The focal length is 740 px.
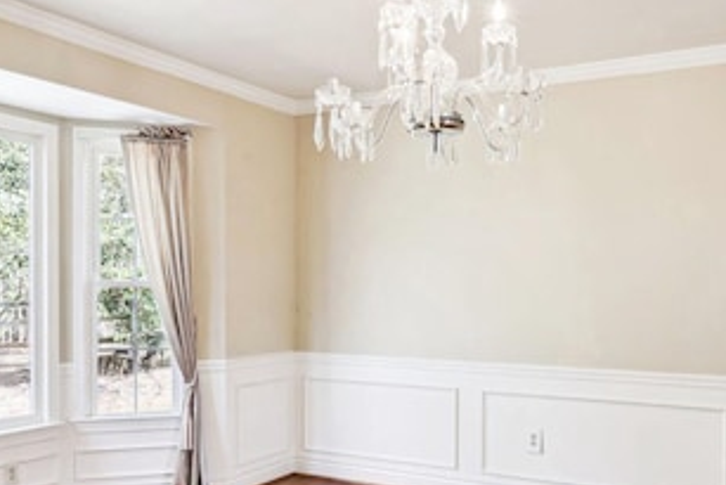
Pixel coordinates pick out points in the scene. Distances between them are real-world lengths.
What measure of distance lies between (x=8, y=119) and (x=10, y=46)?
2.58ft

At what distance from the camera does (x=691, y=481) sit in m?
4.09

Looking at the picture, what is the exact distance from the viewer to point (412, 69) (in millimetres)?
2675

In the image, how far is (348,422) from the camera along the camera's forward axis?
17.9 ft

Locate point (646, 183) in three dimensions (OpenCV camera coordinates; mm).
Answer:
(1715, -345, 4420)

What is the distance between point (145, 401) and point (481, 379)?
226 centimetres

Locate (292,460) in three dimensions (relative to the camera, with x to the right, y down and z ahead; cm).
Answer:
(-54, 169, 562)

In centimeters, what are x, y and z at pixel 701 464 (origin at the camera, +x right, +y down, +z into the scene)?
(199, 130, 407)

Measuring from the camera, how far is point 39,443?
4.64 metres

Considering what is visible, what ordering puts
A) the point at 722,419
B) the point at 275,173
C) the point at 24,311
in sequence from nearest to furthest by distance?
the point at 722,419, the point at 24,311, the point at 275,173

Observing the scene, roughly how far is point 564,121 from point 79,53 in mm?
2826

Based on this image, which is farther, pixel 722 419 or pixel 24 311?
pixel 24 311

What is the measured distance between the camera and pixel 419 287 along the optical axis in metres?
5.23

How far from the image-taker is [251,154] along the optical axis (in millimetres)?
5463

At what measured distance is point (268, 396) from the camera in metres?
5.45

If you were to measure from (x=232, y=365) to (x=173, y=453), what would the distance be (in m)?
0.70

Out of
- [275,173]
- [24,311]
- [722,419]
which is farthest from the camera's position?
[275,173]

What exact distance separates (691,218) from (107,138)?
12.0 ft

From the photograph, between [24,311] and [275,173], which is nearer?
[24,311]

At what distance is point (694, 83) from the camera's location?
14.2ft

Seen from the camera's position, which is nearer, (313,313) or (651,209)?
(651,209)

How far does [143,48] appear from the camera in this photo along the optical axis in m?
4.61

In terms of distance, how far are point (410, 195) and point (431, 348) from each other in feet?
3.59
